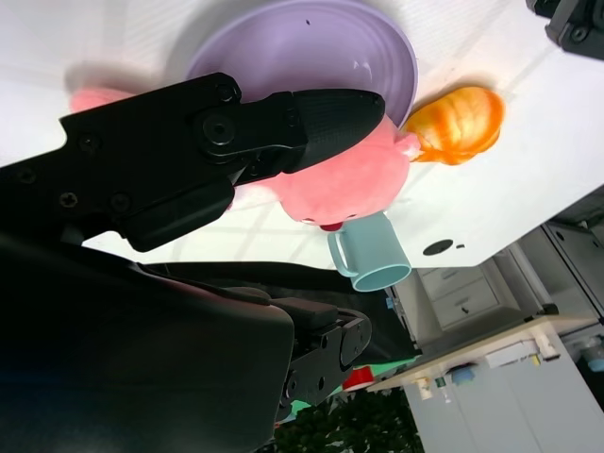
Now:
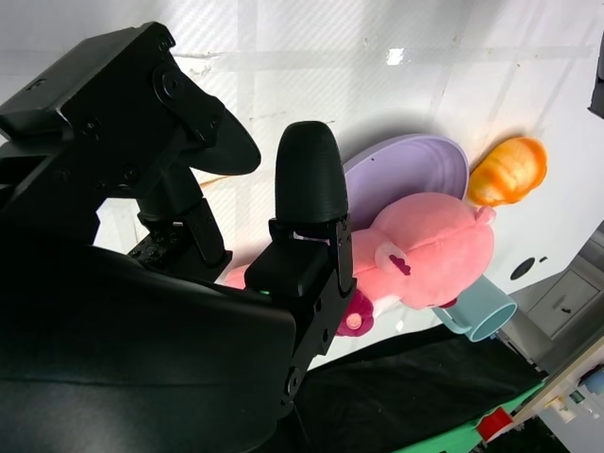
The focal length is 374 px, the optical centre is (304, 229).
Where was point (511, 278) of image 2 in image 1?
[424, 253]
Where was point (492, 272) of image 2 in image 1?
[406, 236]
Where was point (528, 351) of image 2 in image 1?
[418, 333]
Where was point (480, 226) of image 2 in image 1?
[397, 151]
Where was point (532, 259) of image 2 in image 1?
[451, 241]
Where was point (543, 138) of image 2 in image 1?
[510, 105]
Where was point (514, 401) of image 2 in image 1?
[383, 366]
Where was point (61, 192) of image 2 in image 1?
on the gripper
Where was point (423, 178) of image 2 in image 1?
[365, 84]
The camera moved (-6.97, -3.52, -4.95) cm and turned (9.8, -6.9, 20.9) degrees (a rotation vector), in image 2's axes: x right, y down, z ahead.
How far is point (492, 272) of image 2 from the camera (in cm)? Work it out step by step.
In image 1: (406, 236)
Lens distortion: small
With the camera's turn undone = (406, 236) rotated by (-9.8, 6.9, -20.9) degrees = (464, 253)
Parallax in x = 464 - 492 = -28 px
Pixels from centre = 464 - 304 = 160 px
Depth = (focal length × move right - pixels from centre × move ahead) / parallax = (374 × (-6.97) - 160 × (-4.95)) / (-28) = (-2606.78 - (-792)) / (-28) = -1814.78 / (-28) = 64.8 cm
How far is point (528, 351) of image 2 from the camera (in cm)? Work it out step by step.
In image 1: (418, 333)
Lens distortion: small
With the camera's turn undone = (418, 333) rotated by (-9.8, 6.9, -20.9) degrees = (523, 349)
Parallax in x = 523 - 528 = -5 px, too small to triangulate
Depth by eye ≈ 207.9 cm
